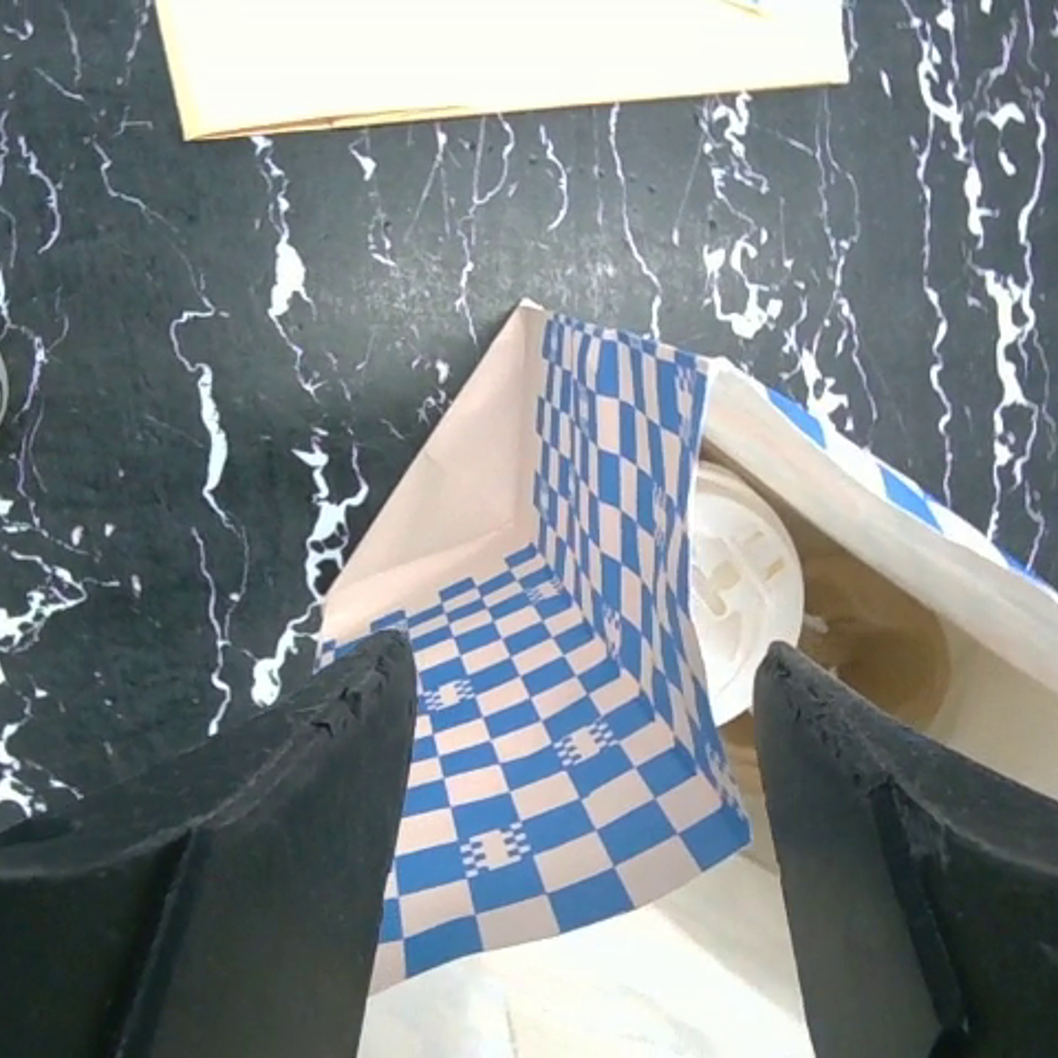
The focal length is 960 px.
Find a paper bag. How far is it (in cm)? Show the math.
Location: (285, 67)
Endpoints: (170, 70), (847, 70)
Size in the image = 847 − 170 = 677 px
True size ≈ 26.9 cm
Depth = focal length × true size ÷ size in the image = 960 × 26.9 ÷ 677 = 38.1 cm
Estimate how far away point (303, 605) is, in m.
0.391
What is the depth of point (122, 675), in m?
0.379
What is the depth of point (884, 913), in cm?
8.2
